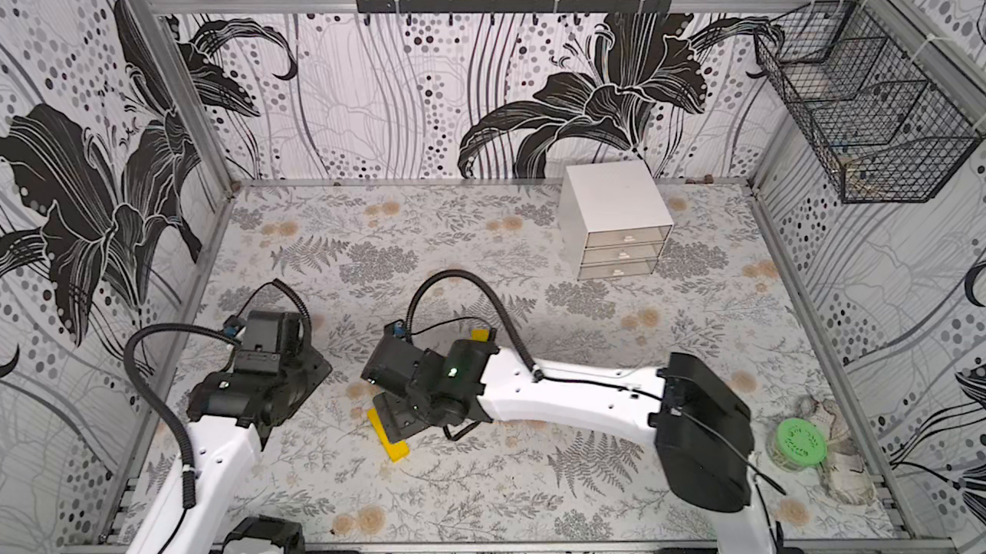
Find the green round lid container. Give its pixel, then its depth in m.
(794, 444), 0.821 m
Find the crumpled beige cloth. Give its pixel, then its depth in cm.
(846, 473), 80.8 cm
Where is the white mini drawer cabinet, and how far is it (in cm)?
(616, 221), 97.8 cm
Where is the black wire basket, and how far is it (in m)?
(885, 104), 0.904 m
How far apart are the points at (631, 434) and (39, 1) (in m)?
0.879
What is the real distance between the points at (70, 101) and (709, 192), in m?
1.172
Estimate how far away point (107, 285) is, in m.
0.873
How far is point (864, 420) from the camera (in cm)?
94.0
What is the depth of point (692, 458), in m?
0.457
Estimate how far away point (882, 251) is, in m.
0.917
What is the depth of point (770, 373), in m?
0.945
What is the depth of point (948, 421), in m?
0.791
